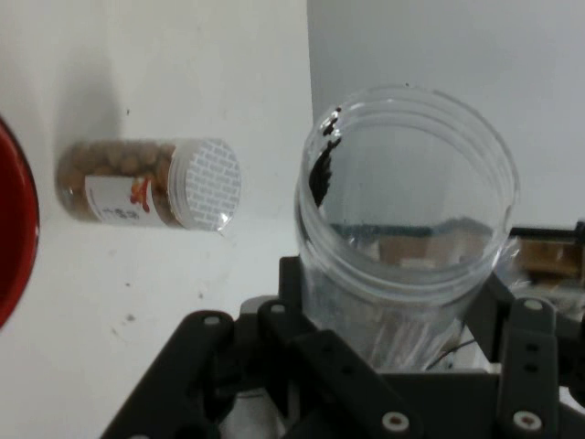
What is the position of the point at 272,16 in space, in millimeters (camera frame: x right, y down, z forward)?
(-24, -246, 676)

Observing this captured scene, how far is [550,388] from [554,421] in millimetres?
11

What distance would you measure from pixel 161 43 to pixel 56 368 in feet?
0.94

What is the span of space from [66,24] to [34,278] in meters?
0.19

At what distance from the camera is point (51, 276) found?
407 millimetres

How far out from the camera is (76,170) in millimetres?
399

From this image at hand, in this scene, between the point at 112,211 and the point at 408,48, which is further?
the point at 408,48

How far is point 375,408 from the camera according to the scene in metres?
0.10

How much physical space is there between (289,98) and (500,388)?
0.65 metres

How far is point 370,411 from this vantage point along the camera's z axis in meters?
0.10

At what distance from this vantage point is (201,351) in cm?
12.5

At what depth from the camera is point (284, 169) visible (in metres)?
0.72

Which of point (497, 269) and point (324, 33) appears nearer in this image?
point (324, 33)

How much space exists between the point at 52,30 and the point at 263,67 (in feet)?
0.98

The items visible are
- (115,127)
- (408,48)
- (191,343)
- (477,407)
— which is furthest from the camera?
(408,48)

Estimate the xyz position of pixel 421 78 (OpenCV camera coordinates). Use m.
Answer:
(0.225, -0.247, 0.973)

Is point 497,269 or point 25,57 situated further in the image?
point 497,269

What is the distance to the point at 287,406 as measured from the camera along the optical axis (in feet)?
0.43

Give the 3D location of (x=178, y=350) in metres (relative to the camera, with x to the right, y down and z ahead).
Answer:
(-0.026, 0.030, 0.125)

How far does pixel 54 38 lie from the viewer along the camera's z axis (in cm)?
40.0

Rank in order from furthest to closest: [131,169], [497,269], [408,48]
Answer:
[497,269] > [408,48] > [131,169]

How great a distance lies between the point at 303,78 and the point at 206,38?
0.22 metres

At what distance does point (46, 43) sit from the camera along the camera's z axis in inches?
15.50
